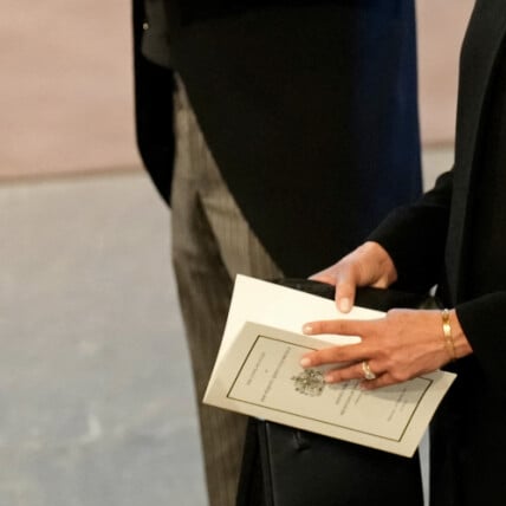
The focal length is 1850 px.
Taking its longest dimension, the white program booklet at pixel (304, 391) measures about 0.2 meters.
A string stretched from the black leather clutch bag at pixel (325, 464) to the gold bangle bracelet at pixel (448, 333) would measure 0.2 meters.
